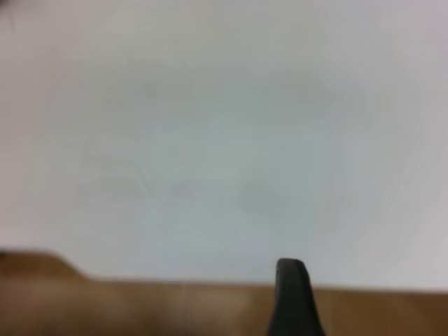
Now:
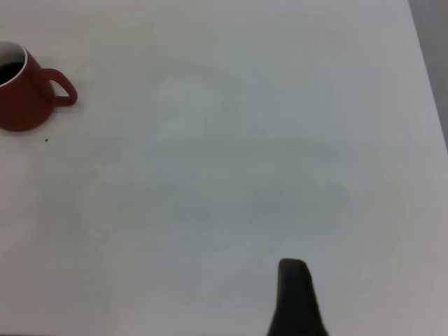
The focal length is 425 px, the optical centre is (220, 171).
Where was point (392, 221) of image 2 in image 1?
[411, 131]
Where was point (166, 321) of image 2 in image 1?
[167, 234]
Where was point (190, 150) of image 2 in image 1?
[189, 45]
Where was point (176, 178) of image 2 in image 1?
[174, 78]
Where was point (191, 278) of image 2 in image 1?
[192, 190]
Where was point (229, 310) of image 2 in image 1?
[231, 223]
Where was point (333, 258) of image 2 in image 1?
[343, 171]
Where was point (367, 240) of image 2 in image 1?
[382, 152]
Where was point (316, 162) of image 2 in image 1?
[333, 61]
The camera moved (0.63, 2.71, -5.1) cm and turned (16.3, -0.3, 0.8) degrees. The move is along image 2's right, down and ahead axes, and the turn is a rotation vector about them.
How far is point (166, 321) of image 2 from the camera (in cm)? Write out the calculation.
In image 1: (167, 234)
Lens distortion: small
Without the rotation = (167, 234) rotated by (-16.3, 0.3, -0.8) degrees = (167, 367)
Parallax in y = 367 − 321 = 46 px
Pixels from centre = 367 − 171 = 196 px
Depth = (focal length × move down − pixels from centre × move ahead) / parallax = (425 × 2.71 − 196 × (-5.1)) / 46 = (1151.75 − (-999.6)) / 46 = 2151.35 / 46 = 46.8 cm
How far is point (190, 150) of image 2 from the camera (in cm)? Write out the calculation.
In image 1: (189, 45)
Lens distortion: small
Without the rotation = (189, 45) rotated by (-16.3, 0.3, -0.8) degrees = (192, 170)
Parallax in y = 170 − 150 = 20 px
Pixels from centre = 170 − 171 = -1 px
Depth = (focal length × move down − pixels from centre × move ahead) / parallax = (425 × 2.71 − (-1) × (-5.1)) / 20 = (1151.75 − 5.1) / 20 = 1146.65 / 20 = 57.3 cm
